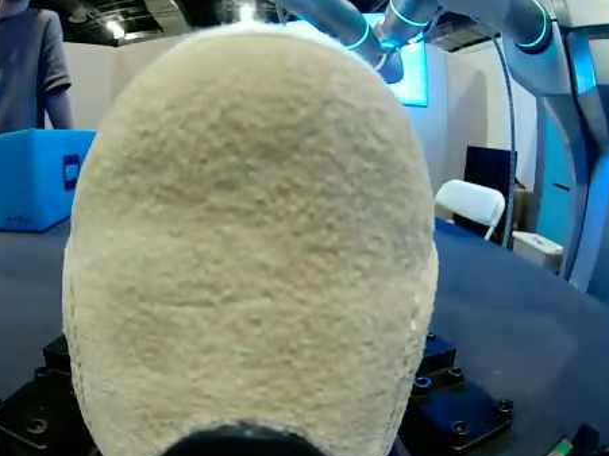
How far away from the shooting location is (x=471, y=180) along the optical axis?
7.465 feet

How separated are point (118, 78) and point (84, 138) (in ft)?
7.966

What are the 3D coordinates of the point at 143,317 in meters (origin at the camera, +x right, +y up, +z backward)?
(-0.023, -0.014, -0.036)

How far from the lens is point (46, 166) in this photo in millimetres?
259

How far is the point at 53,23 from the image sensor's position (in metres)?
0.445

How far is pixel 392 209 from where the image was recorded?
46 mm

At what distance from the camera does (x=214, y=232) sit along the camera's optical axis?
0.128ft

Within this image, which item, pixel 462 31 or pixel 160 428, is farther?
pixel 462 31

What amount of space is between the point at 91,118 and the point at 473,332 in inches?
107.58

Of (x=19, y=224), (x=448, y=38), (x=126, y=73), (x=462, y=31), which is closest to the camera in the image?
(x=19, y=224)

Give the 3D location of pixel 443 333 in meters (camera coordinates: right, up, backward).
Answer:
(0.098, -0.072, -0.170)

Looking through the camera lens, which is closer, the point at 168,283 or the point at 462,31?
the point at 168,283

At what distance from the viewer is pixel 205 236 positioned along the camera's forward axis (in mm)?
39

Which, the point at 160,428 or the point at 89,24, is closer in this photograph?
the point at 160,428

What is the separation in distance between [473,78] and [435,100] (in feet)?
2.388

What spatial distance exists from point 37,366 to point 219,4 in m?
5.239

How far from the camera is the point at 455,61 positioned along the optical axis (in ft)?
7.038

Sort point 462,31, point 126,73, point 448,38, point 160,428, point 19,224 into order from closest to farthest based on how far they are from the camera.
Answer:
point 160,428 → point 19,224 → point 126,73 → point 462,31 → point 448,38

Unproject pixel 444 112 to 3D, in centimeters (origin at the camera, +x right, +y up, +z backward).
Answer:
(131.9, 99.7, -222.1)

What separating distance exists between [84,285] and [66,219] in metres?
0.428

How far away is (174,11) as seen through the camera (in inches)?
130.62

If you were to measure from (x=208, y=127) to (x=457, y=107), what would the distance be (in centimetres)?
288.4

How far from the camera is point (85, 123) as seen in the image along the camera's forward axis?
5.829 ft
